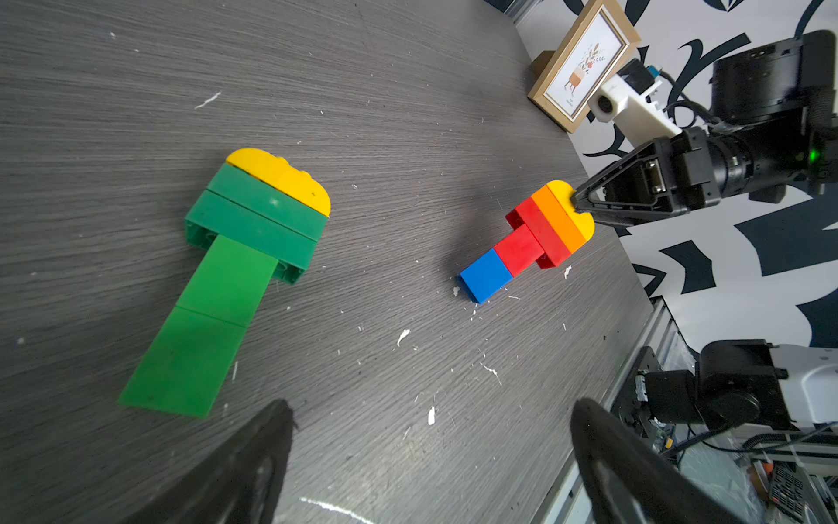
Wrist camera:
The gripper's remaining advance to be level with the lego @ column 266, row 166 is five inches.
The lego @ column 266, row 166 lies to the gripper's left.
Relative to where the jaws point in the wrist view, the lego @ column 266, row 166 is two inches up.
